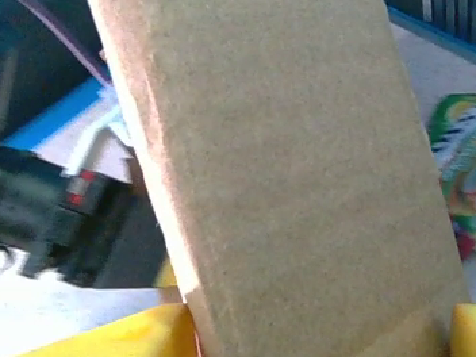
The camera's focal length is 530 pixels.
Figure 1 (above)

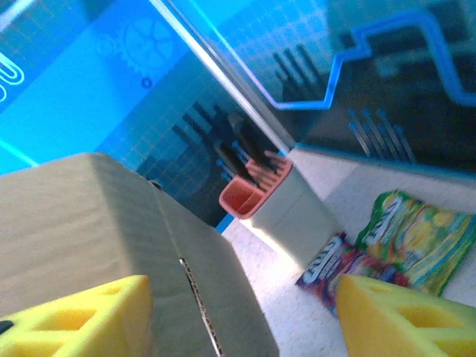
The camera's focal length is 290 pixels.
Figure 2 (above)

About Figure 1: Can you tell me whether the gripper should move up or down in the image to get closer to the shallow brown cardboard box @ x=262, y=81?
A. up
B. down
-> A
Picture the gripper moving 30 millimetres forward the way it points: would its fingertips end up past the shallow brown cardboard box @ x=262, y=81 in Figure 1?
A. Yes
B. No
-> A
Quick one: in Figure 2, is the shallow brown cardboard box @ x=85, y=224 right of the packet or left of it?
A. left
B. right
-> A
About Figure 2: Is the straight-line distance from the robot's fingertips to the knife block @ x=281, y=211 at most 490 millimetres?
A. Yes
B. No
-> A
